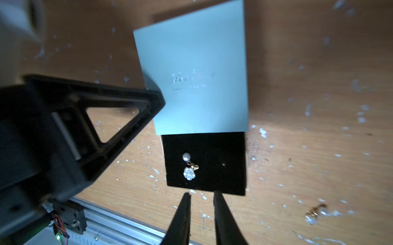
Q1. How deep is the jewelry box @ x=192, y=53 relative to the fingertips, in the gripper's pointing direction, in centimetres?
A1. 6.1 centimetres

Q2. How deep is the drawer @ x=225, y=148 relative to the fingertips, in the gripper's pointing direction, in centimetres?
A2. 4.2 centimetres

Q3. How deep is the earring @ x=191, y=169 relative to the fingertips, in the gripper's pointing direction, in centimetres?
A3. 4.5 centimetres

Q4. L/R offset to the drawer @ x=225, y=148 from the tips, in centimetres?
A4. right: 2.1 centimetres

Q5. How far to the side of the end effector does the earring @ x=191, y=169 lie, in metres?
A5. left: 0.012 metres

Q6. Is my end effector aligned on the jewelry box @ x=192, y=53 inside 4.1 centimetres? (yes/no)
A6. no

